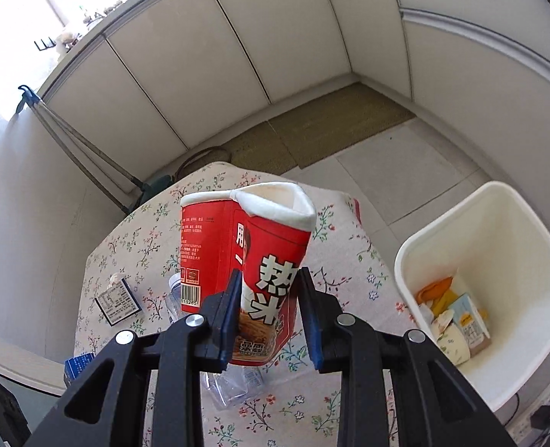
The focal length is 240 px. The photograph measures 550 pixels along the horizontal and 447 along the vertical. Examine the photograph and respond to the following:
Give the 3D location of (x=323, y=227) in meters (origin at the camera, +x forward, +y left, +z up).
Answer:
(0.281, -0.059, -0.004)

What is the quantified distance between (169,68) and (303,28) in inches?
20.61

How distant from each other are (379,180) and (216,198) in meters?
0.573

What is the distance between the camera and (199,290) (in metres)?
0.132

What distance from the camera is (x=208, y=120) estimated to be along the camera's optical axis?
862mm

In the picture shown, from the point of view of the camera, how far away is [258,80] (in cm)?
79.4

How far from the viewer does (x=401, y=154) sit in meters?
0.615

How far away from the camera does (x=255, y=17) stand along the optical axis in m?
0.592

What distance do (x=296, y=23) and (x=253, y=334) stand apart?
3.169 ft

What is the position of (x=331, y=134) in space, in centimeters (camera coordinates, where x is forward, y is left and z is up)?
(77.0, -20.0, 31.2)

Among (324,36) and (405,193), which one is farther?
(324,36)

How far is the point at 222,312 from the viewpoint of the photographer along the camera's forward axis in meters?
0.082

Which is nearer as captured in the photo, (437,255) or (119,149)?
(437,255)

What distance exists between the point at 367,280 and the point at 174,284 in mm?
222

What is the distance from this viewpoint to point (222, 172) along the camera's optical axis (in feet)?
1.371

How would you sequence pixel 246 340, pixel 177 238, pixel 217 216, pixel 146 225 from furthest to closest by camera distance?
pixel 146 225 > pixel 177 238 > pixel 217 216 > pixel 246 340

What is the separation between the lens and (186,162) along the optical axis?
0.975m

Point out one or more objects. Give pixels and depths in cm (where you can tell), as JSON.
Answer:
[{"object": "white trash bin", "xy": [466, 217], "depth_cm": 22.0}, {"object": "crushed red noodle cup", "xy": [245, 267]}]
